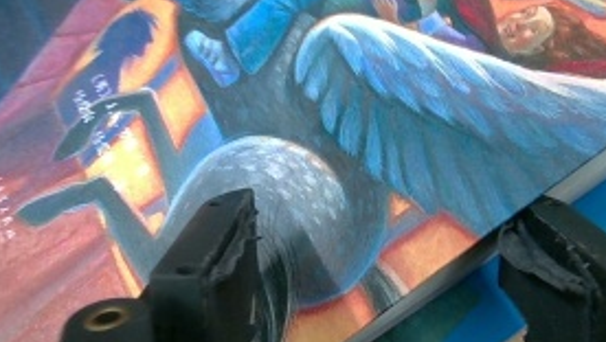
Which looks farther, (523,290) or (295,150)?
(295,150)

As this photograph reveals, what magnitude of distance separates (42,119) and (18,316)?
2.15 inches

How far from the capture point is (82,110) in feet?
0.450

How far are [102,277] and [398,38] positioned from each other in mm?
92

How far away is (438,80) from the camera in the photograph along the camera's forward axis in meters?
0.113

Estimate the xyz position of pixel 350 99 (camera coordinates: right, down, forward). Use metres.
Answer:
(0.012, -0.017, 0.117)

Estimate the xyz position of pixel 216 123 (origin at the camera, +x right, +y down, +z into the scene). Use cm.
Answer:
(-2.2, -1.2, 12.4)

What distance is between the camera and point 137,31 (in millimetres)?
144

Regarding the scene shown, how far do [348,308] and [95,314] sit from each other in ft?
0.165

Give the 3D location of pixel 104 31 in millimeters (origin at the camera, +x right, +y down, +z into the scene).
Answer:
(-58, -41, 148)

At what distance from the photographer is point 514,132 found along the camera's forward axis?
0.338 ft

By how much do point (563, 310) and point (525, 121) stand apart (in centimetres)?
4.8

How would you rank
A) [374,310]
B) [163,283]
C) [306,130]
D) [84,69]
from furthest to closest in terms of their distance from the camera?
[84,69]
[306,130]
[374,310]
[163,283]

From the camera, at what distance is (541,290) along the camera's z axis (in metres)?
0.074

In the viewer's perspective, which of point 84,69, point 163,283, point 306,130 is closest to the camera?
point 163,283

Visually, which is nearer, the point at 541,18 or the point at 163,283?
the point at 163,283

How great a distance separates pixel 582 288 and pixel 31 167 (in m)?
0.132

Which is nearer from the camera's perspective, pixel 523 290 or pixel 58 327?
pixel 523 290

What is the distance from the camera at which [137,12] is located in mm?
148

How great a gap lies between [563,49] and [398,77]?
39mm

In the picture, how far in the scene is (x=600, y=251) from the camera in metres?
0.066

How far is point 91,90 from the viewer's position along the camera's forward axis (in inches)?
5.48

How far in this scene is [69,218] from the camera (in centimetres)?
12.3
